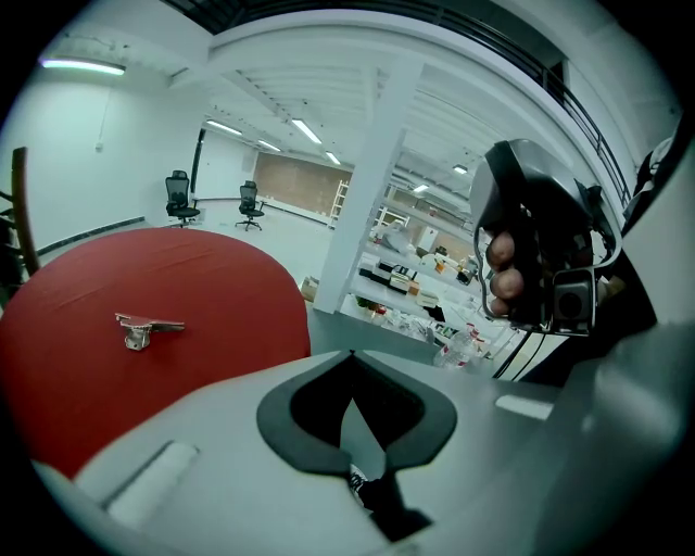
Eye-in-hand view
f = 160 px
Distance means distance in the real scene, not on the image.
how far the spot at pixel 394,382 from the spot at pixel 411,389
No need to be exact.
1 cm
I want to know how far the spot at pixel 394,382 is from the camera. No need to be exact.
7 cm
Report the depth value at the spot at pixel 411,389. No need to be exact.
6 cm
